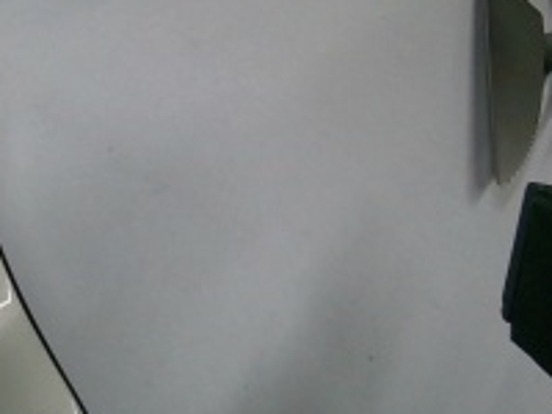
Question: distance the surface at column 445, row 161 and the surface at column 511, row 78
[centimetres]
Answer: Approximately 4.3 cm

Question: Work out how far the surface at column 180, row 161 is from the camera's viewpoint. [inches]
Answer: Approximately 6.3 in

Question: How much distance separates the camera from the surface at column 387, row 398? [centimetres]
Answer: Approximately 13.8 cm

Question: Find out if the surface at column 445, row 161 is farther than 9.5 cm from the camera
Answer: Yes

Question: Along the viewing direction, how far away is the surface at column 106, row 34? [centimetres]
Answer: Approximately 18.0 cm

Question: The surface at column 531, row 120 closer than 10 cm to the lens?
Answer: No

